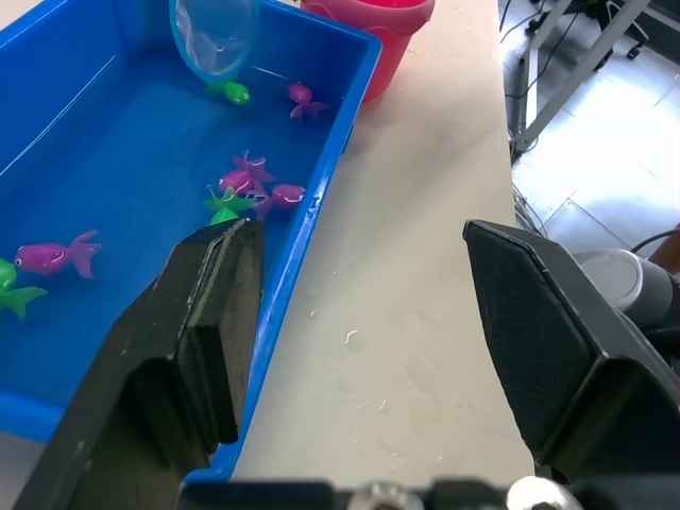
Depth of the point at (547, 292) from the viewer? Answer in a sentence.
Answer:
The depth of the point at (547, 292) is 64 millimeters.
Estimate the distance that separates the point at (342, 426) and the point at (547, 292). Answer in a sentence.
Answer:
The point at (547, 292) lies at a distance from the point at (342, 426) of about 195 millimeters.
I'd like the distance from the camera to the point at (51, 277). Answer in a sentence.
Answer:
The point at (51, 277) is at a depth of 214 millimeters.
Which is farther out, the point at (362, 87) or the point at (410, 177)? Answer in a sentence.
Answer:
Comparing how far the point at (362, 87) and the point at (410, 177) are from the camera, the farther is the point at (410, 177).
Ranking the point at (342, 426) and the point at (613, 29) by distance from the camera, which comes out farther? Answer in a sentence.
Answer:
For the point at (342, 426) versus the point at (613, 29), the deeper object is the point at (613, 29).
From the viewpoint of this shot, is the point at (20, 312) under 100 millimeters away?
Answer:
nope
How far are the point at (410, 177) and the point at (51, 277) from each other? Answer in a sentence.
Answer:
Between the point at (410, 177) and the point at (51, 277), the distance is 265 millimeters.
